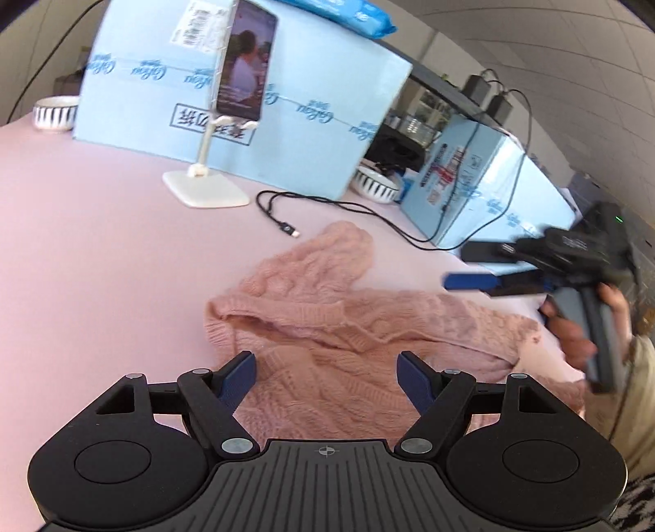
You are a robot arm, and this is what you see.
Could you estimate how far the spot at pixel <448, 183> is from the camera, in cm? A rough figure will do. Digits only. 58
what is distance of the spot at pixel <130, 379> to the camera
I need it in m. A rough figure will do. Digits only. 0.08
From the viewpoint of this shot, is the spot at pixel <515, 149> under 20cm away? no
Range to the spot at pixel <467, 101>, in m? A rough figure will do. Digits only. 0.49
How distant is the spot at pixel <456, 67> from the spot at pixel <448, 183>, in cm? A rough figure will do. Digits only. 428
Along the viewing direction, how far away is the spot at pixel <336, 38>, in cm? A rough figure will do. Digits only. 33
